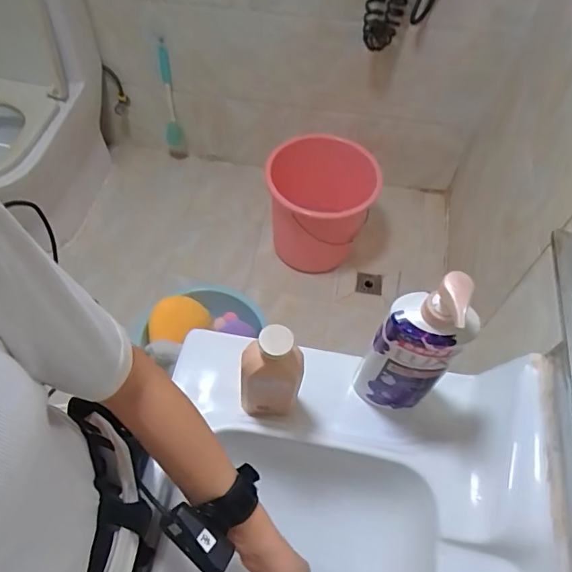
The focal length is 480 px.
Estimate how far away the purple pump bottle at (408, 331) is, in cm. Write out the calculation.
Edges: (470, 277), (365, 402)
Physical size parallel to the image plane ≈ 18.3 cm
Size in pixels = √((470 − 365)² + (402 − 277)²) = 163 px
Depth = focal length × physical size ÷ size in pixels = 480 × 18.3 ÷ 163 = 53.9 cm
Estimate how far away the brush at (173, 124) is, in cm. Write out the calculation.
Edges: (158, 39), (182, 158)
Physical size parallel to the image plane ≈ 42.3 cm
Size in pixels = √((182 − 158)² + (158 − 39)²) = 121 px
Depth = focal length × physical size ÷ size in pixels = 480 × 42.3 ÷ 121 = 167.8 cm
